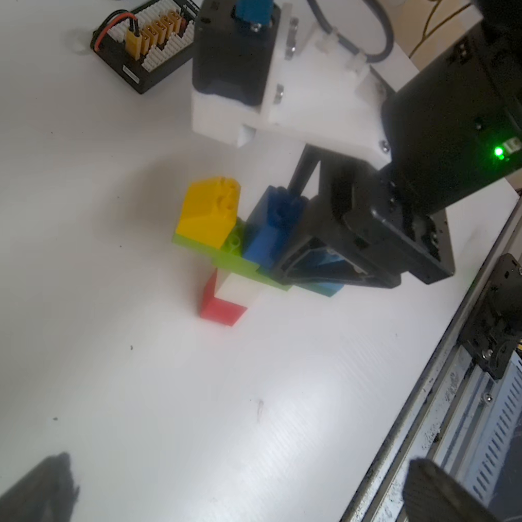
the yellow brick at <207, 218> separation from fingertips: 6.6 inches.
